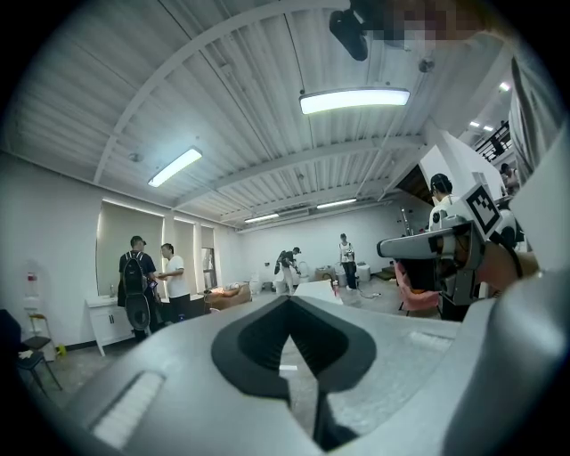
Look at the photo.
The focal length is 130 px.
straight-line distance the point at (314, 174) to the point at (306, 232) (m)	2.58
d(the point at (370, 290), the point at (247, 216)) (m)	4.48
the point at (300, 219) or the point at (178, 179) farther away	point at (300, 219)
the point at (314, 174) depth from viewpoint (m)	2.77
